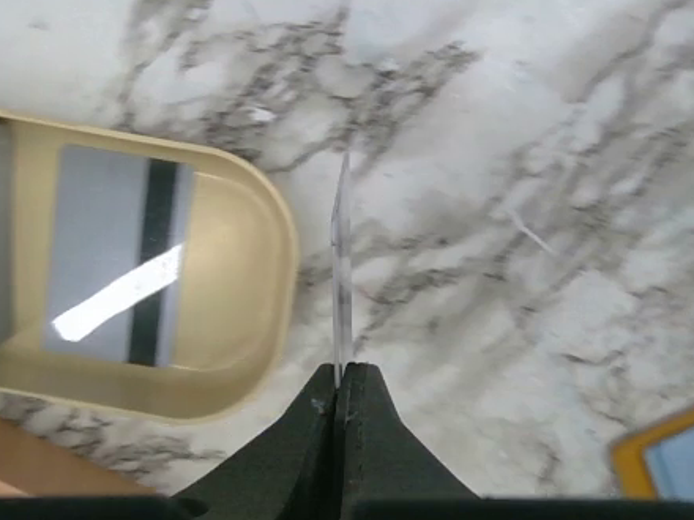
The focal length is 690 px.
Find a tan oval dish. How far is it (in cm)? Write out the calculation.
Location: (243, 252)
Edges: (14, 391), (62, 123)
Size in pixels = √((62 - 14)² + (391 - 123)²) = 272 px
True size ≈ 10.7 cm
Depth = focal length × true size / size in pixels = 690 × 10.7 / 272 = 27.1 cm
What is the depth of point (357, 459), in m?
0.091
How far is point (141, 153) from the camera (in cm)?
27.2
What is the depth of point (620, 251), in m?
0.291
